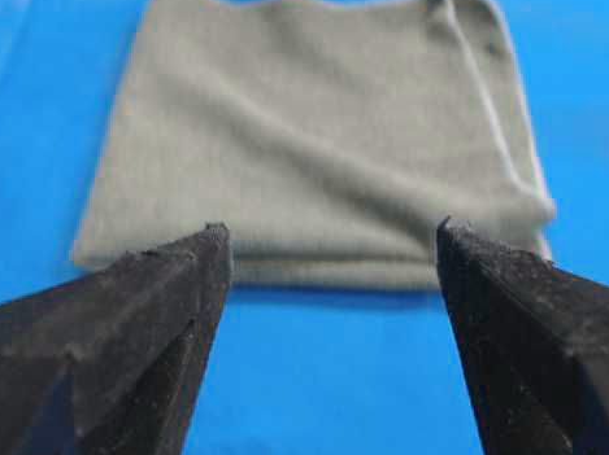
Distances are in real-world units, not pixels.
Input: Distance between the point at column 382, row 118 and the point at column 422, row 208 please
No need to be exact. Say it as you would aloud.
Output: seventy-nine millimetres
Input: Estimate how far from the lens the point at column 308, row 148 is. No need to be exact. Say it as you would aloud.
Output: four hundred fifty-eight millimetres
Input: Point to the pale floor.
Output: pale floor not found
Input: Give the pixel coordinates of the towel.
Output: column 305, row 128
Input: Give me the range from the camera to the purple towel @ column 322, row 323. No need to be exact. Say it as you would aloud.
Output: no purple towel visible
